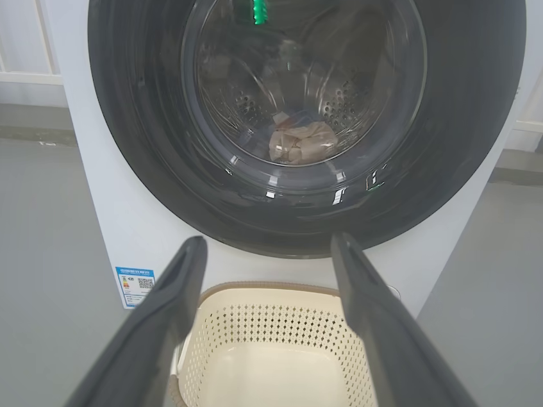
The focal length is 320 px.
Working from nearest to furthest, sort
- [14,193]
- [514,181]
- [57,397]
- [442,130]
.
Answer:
[442,130]
[57,397]
[14,193]
[514,181]

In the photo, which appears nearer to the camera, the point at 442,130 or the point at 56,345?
the point at 442,130

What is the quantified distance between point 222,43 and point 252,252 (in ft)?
0.943

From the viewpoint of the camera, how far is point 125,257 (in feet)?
1.749

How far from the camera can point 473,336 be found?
61.4 cm

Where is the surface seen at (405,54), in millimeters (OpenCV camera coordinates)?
(152, -170, 343)

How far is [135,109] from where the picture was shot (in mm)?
360

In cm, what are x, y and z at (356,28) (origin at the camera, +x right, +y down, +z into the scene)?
(9.9, -20.4, 35.1)

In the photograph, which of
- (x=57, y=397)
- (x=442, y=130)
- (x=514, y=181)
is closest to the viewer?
(x=442, y=130)

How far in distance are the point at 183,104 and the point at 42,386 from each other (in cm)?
49.6

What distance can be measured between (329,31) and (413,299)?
474 millimetres

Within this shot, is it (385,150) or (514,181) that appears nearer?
(385,150)

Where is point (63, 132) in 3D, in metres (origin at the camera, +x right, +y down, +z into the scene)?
(-0.704, -0.241, 1.054)

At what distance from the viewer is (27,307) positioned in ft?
2.018

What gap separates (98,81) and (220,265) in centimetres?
32.4

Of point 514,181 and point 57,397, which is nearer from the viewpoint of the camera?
point 57,397

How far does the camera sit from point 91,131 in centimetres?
40.7

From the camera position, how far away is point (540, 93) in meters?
1.188

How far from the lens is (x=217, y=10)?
0.339 metres

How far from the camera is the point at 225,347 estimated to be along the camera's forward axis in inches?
22.27

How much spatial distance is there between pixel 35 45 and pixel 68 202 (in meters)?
0.554

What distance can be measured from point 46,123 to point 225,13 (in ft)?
3.405

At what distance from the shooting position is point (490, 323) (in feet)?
2.109
